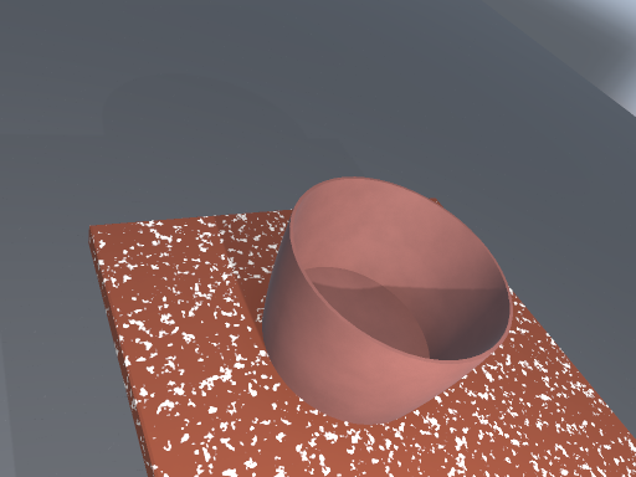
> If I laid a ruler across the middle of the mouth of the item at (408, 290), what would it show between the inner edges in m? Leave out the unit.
0.208
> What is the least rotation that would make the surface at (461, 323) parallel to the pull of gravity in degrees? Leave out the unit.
6
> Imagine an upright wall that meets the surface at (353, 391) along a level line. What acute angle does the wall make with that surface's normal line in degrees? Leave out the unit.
84
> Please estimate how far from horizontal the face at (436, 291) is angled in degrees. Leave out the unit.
84
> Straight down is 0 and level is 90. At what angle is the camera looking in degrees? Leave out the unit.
50
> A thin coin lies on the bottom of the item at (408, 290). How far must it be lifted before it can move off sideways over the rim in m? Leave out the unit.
0.126
